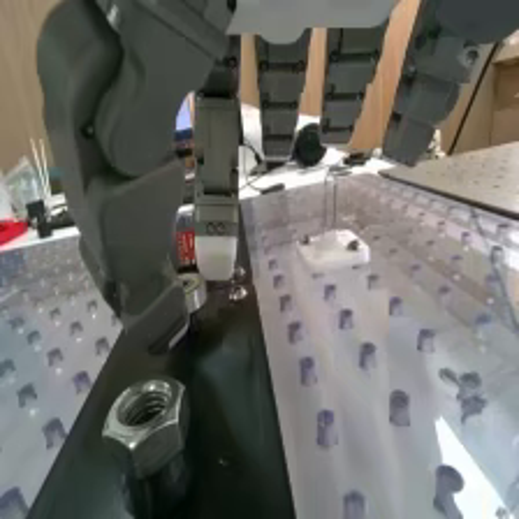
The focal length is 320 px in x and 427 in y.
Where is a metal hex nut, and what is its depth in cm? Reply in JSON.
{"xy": [147, 425], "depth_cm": 7.3}
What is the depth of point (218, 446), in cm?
8.9
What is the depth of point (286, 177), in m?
0.898
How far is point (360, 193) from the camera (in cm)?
33.5
